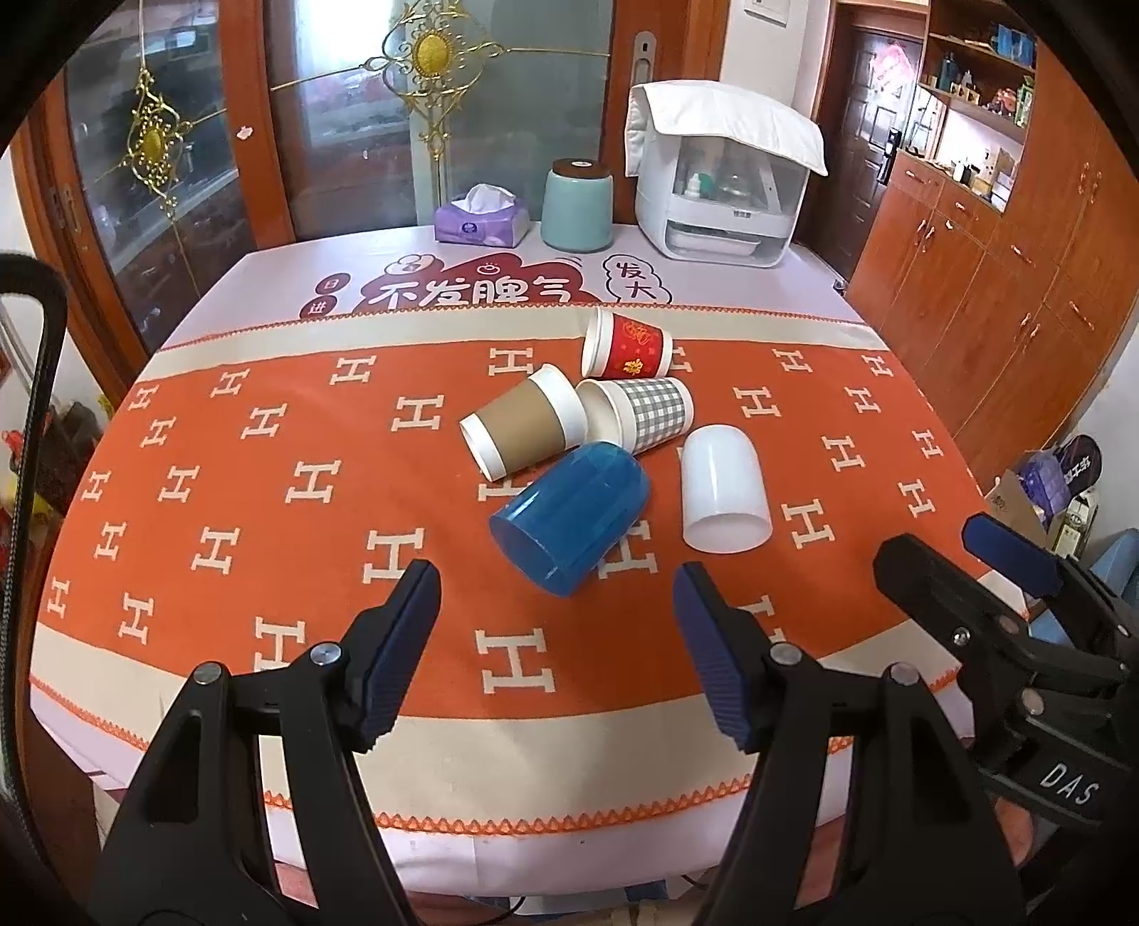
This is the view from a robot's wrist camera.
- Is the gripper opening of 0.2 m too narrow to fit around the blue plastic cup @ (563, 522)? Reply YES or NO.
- NO
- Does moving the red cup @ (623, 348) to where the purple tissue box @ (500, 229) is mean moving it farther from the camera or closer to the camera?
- farther
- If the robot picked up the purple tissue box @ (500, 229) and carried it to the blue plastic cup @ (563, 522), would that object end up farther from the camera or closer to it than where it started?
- closer
